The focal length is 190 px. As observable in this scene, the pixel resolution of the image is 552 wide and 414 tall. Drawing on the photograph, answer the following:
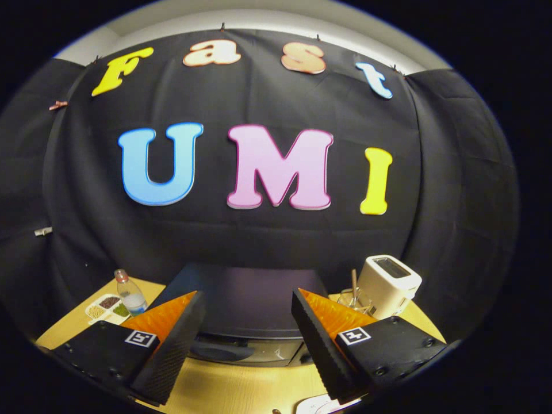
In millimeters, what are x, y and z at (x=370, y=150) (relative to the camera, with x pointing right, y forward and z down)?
(391, 653, -258)

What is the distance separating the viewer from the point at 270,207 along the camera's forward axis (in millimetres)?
630

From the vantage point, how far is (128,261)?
57.3cm

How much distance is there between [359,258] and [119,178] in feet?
3.509

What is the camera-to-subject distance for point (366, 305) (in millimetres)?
465

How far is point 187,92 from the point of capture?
49.8 centimetres

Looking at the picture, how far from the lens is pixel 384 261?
54.1cm

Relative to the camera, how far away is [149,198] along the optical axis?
1.808ft

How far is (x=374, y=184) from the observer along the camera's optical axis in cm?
68.1

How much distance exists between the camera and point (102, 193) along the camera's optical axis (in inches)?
19.53

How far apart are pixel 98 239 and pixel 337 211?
1.042 meters

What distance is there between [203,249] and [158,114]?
61.5 cm

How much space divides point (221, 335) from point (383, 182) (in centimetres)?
79.8

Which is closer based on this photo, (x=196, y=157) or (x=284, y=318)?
(x=284, y=318)

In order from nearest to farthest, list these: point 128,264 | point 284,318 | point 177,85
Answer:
point 284,318 < point 177,85 < point 128,264

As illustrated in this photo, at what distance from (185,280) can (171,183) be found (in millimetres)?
385

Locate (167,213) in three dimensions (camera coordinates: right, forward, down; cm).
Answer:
(-38.0, 57.4, 2.4)

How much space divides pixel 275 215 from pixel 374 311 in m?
0.507

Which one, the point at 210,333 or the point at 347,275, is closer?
the point at 210,333

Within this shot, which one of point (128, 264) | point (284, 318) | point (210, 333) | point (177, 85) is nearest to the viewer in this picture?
point (210, 333)

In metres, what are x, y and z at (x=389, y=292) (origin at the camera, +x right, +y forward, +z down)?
(0.326, 0.382, 0.262)

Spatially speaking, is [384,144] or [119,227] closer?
[119,227]

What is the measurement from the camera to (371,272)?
0.498 metres
